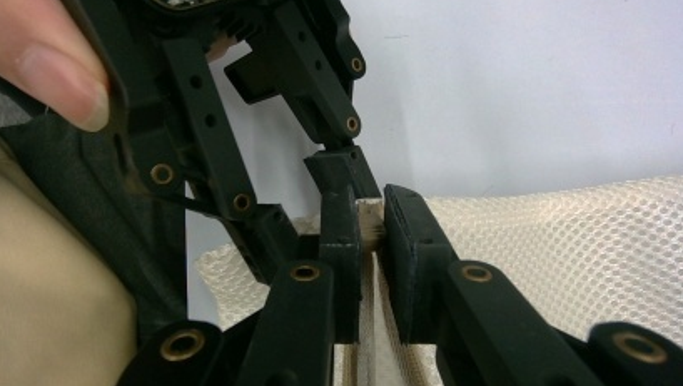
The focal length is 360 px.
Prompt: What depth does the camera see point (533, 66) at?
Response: About 20.0 centimetres.

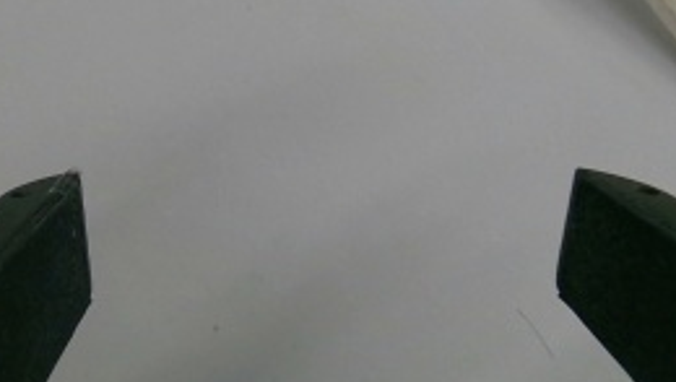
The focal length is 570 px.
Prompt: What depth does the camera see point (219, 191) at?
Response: About 16.4 centimetres.

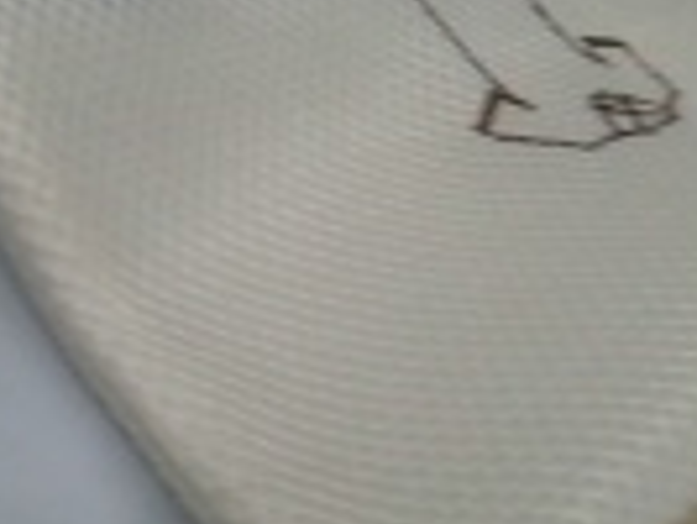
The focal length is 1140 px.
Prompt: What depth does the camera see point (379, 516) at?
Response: About 17.6 centimetres.

